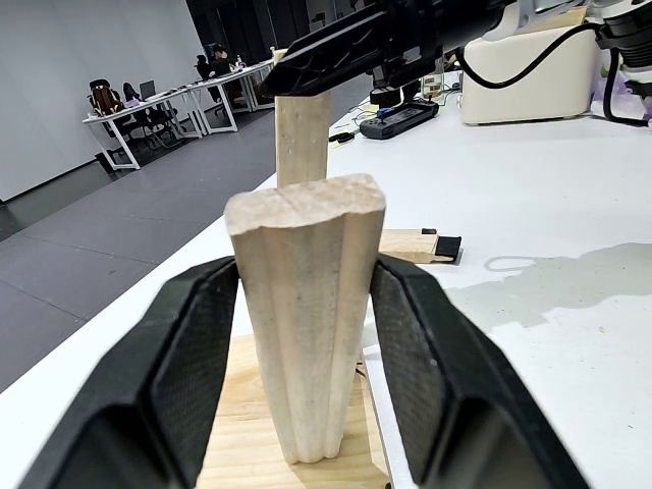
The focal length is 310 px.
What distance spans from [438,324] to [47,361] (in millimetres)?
495

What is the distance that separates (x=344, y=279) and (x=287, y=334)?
3.3 cm

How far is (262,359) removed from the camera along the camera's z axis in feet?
0.43

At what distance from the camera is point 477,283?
336 millimetres

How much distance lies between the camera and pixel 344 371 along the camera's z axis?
141mm

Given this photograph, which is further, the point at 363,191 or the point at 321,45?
the point at 321,45

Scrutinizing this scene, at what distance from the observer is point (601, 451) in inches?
7.72

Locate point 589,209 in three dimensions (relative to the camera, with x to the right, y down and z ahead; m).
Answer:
(0.343, -0.061, 0.397)

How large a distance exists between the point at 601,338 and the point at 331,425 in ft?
0.79

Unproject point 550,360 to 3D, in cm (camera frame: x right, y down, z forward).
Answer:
(18.5, 8.4, 25.1)

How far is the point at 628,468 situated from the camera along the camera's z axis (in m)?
0.19

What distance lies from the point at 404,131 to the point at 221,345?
2.854 feet

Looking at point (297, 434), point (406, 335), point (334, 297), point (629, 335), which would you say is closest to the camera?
point (406, 335)

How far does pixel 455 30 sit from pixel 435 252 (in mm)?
224

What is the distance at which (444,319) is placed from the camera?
2.46 inches

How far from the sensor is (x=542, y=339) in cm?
26.7

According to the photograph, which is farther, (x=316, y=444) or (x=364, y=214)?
(x=316, y=444)

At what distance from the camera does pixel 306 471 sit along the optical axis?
20.6cm

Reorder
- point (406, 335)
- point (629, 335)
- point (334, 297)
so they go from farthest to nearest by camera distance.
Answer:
1. point (629, 335)
2. point (334, 297)
3. point (406, 335)

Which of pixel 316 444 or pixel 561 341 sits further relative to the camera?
pixel 561 341

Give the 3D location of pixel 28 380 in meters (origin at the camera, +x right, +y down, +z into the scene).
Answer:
(-0.349, 0.146, 0.360)

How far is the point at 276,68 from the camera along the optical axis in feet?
0.58

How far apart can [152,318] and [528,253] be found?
0.40m
